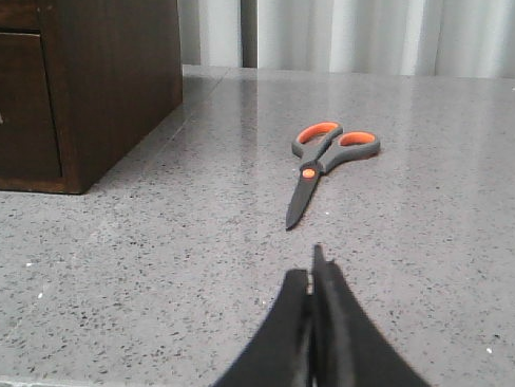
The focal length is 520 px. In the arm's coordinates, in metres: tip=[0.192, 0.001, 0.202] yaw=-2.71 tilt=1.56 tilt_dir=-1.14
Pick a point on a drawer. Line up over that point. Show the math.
Drawer: pixel (12, 123)
Spot straight below the gripper: below the picture
Gap right in the picture ≈ -0.202 m
Gap up in the picture ≈ 0.236 m
Picture right, in the arm's axes = (cos(yaw), sin(yaw)) = (cos(-2.71), sin(-2.71)) = (-0.908, -0.418)
Picture up, in the arm's axes = (-sin(yaw), cos(yaw)) = (0.418, -0.908)
Move = gap right * picture right + gap up * picture up = -0.202 * (-0.908, -0.418) + 0.236 * (0.418, -0.908) = (0.282, -0.130) m
New position = tip + move = (0.192, 0.001) + (0.282, -0.130) = (0.474, -0.129) m
Length of the move = sqrt(0.282^2 + (-0.130)^2) = 0.311 m
Lined up before moving (within 0.02 m)? 0.311 >= 0.02, so no
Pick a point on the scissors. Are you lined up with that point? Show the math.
Scissors: pixel (322, 147)
Spot straight below the gripper: below the picture
Gap right in the picture ≈ 0.007 m
Gap up in the picture ≈ 0.335 m
Picture right, in the arm's axes = (cos(yaw), sin(yaw)) = (cos(-2.71), sin(-2.71)) = (-0.908, -0.418)
Picture up, in the arm's axes = (-sin(yaw), cos(yaw)) = (0.418, -0.908)
Move = gap right * picture right + gap up * picture up = 0.007 * (-0.908, -0.418) + 0.335 * (0.418, -0.908) = (0.134, -0.307) m
New position = tip + move = (0.192, 0.001) + (0.134, -0.307) = (0.326, -0.306) m
Length of the move = sqrt(0.134^2 + (-0.307)^2) = 0.335 m
Lined up (within 0.02 m)? 0.335 >= 0.02, so no
